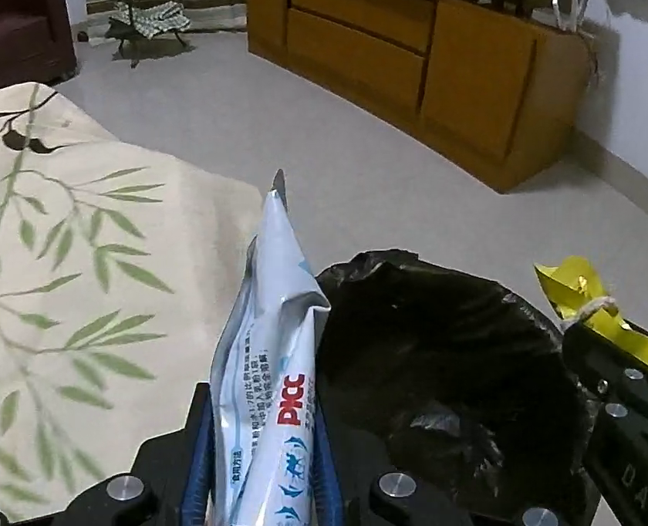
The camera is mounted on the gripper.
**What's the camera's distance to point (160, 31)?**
Point (160, 31) sits about 185.4cm away.

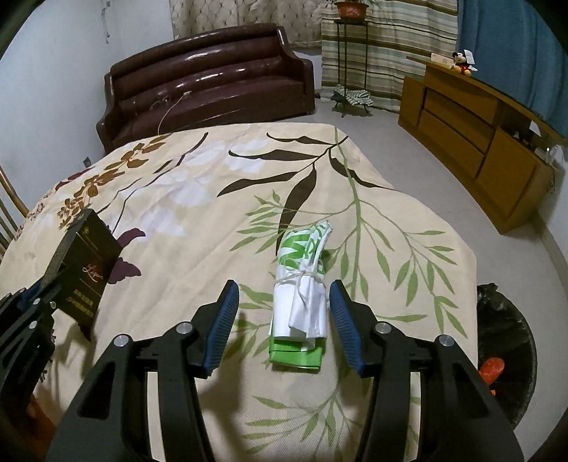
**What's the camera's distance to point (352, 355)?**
Point (352, 355) sits about 7.1cm away.

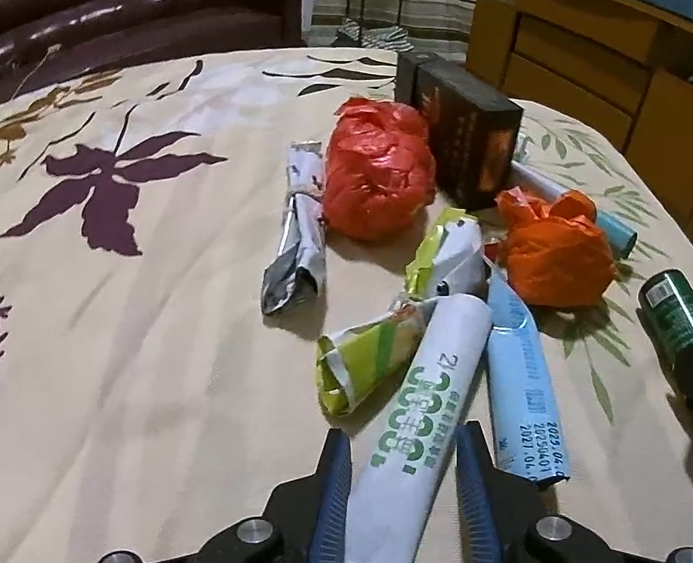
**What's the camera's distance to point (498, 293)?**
Point (498, 293) sits about 14.7cm away.

